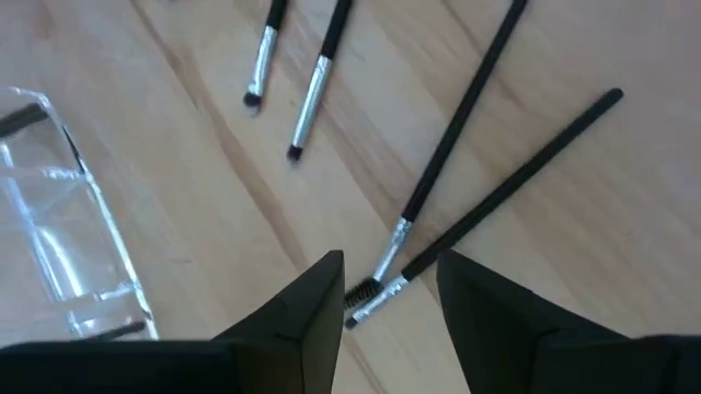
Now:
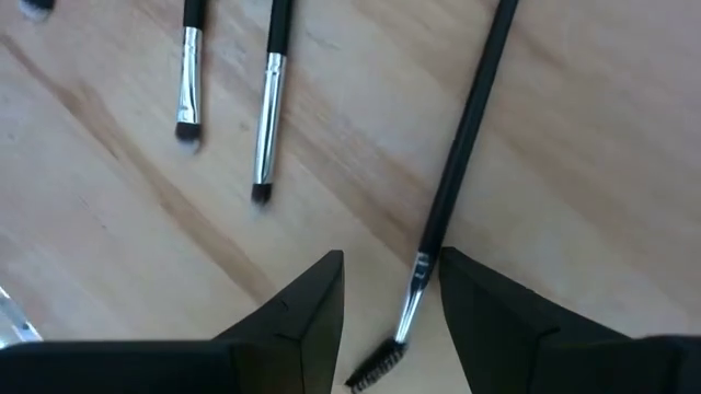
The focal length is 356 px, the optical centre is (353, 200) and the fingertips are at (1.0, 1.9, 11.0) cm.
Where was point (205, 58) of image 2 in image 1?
[275, 50]
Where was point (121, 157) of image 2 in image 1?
[200, 107]
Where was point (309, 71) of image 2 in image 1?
[345, 74]
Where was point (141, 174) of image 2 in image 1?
[215, 124]
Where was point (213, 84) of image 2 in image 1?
[277, 70]
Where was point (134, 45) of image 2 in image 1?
[228, 31]
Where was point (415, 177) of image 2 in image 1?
[405, 164]
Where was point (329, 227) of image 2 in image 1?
[336, 188]
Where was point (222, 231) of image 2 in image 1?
[262, 175]
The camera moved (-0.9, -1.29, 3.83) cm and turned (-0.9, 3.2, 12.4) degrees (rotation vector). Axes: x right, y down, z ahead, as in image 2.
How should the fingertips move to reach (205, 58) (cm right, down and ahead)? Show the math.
Same point in image 1: (275, 50)
Lens distortion: small
Corrected for the turn = (275, 50) rotated by (0.9, -3.2, -12.4) degrees = (222, 64)
Parallax in x = 222 - 205 = 17 px
Pixels from centre = 222 - 353 = -131 px
Depth = (focal length * move right - pixels from centre * move ahead) / parallax = (356 * (-0.9) - (-131) * 3.83) / 17 = (-320.4 - (-501.73)) / 17 = 181.33 / 17 = 10.7 cm
Right of the camera = (x - centre x) * depth / focal length = (205 - 353) * 10.7 / 356 = -4.4 cm
Down from the camera = (y - centre y) * depth / focal length = (58 - 200) * 10.7 / 356 = -4.3 cm
From the fingertips = (right, down, depth) - fingertips = (-4.4, -4.3, 10.7) - (1.0, 1.9, 11.0) = (-5.4, -6.2, -0.3) cm
Would the fingertips close on that exact spot? no
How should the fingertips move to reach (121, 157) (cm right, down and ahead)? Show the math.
Same point in image 1: (200, 107)
Lens distortion: small
Corrected for the turn = (200, 107) rotated by (0.9, -3.2, -12.4) degrees = (158, 137)
Parallax in x = 158 - 121 = 37 px
Pixels from centre = 158 - 353 = -195 px
Depth = (focal length * move right - pixels from centre * move ahead) / parallax = (356 * (-0.9) - (-195) * 3.83) / 37 = (-320.4 - (-746.85)) / 37 = 426.45 / 37 = 11.5 cm
Right of the camera = (x - centre x) * depth / focal length = (121 - 353) * 11.5 / 356 = -7.5 cm
Down from the camera = (y - centre y) * depth / focal length = (157 - 200) * 11.5 / 356 = -1.4 cm
From the fingertips = (right, down, depth) - fingertips = (-7.5, -1.4, 11.5) - (1.0, 1.9, 11.0) = (-8.5, -3.3, 0.5) cm
Would the fingertips close on that exact spot? no
